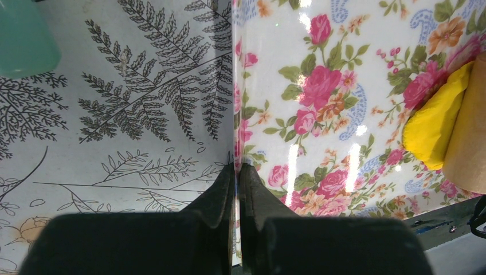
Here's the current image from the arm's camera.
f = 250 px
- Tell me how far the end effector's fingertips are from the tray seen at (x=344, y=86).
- Approximately 7.8 centimeters.
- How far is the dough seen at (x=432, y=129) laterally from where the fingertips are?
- Something like 14.1 centimeters to the right.
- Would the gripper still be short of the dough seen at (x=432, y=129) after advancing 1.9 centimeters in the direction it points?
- yep
